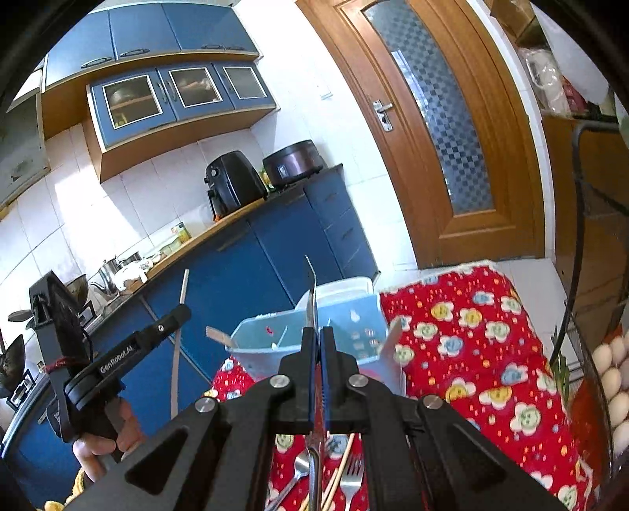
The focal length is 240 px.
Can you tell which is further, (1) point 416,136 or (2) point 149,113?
(1) point 416,136

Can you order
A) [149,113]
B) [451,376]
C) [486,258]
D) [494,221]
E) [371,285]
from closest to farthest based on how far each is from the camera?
[451,376], [371,285], [149,113], [494,221], [486,258]

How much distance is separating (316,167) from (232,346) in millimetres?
1156

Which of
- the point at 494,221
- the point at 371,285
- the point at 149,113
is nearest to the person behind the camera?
the point at 371,285

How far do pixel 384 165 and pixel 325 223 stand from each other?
0.47m

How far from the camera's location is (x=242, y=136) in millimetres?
1419

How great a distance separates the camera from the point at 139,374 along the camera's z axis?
503 millimetres

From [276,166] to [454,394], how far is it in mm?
1263

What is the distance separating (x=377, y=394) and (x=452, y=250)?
1432 millimetres

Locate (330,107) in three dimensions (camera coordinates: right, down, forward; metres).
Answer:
(0.089, -0.953, 1.145)

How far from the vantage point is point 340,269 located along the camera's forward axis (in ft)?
4.23

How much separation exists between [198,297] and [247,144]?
123.9cm

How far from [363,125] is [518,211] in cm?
97.4

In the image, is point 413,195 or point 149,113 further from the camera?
point 413,195

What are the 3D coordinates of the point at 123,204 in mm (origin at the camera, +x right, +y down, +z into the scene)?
(-921, -327, 850)

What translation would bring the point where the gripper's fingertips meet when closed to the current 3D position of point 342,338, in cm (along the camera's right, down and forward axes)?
(3.2, 4.3, 15.7)

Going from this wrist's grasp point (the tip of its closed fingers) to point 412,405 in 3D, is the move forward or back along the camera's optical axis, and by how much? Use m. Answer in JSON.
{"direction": "back", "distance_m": 0.061}

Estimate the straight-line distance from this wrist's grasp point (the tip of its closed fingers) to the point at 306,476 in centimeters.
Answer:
20.9

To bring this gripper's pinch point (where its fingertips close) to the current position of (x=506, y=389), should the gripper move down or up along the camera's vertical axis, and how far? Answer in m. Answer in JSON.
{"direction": "down", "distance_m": 0.091}

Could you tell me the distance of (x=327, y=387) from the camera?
7.9cm

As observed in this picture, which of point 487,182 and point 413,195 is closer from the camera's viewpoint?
point 487,182

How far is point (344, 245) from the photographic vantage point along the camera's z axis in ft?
4.42

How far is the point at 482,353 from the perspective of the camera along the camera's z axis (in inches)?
9.75

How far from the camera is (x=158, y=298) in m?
0.58

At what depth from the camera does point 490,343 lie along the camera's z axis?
25.0 centimetres

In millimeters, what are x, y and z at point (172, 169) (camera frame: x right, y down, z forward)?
(-775, -562, 1055)

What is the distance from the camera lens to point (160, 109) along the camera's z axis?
70.8 cm
